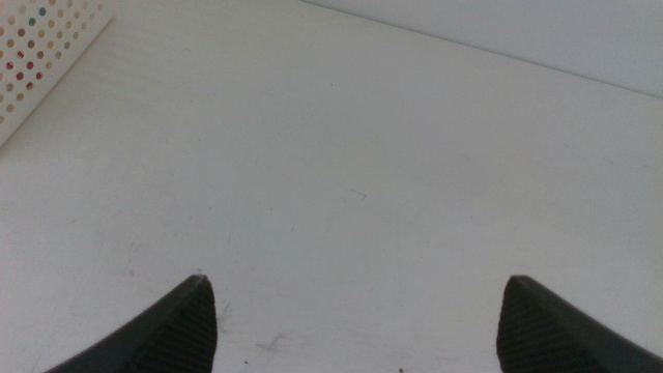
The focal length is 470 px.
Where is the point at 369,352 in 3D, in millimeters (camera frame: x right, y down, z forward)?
(36, 131, 374)

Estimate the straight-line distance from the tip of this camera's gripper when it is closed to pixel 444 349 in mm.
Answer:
285

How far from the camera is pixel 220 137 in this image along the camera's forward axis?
0.484 meters

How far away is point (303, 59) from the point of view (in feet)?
1.742

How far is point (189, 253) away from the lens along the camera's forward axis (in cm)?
42.3

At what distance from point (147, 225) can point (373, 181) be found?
216 mm

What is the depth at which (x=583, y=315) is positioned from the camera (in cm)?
9.4

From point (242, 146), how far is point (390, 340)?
23.6cm

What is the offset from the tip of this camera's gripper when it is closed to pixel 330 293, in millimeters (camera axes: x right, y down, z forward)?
(-2, 57, 280)

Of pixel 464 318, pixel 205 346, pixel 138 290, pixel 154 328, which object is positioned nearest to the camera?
pixel 154 328

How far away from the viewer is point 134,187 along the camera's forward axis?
1.509 ft

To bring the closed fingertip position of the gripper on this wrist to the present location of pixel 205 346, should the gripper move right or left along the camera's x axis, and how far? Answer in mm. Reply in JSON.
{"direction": "left", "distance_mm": 36}

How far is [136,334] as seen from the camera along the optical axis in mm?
87

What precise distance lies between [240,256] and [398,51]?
11.39 inches

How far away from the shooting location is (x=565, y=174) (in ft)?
1.455

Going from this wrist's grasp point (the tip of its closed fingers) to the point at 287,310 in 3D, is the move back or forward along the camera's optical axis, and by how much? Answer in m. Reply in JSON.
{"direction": "forward", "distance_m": 0.275}

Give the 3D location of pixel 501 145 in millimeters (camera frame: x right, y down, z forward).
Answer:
(175, -43, 462)

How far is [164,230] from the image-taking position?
1.428 feet

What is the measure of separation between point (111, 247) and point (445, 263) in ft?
0.988

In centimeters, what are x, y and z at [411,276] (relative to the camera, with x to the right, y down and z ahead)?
(7.5, 7.5, 40.3)

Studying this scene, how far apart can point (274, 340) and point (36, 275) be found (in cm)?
22.4

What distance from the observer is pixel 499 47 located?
0.511m

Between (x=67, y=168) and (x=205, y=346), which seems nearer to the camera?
(x=205, y=346)

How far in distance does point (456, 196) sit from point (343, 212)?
107 mm

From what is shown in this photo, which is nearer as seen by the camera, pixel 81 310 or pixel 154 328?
pixel 154 328

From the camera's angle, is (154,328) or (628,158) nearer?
(154,328)

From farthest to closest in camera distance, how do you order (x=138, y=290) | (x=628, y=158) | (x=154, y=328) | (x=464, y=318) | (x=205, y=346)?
(x=628, y=158), (x=138, y=290), (x=464, y=318), (x=205, y=346), (x=154, y=328)
